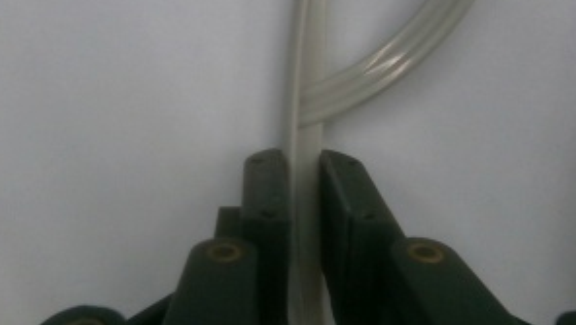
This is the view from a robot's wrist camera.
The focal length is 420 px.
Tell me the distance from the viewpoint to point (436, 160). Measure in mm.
113

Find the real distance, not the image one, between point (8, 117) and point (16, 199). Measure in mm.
22

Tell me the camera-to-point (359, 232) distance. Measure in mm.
71

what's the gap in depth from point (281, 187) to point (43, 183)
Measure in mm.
29

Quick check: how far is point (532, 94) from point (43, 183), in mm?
132

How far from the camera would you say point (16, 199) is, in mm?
107

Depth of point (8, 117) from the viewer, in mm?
109

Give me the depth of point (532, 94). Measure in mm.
116

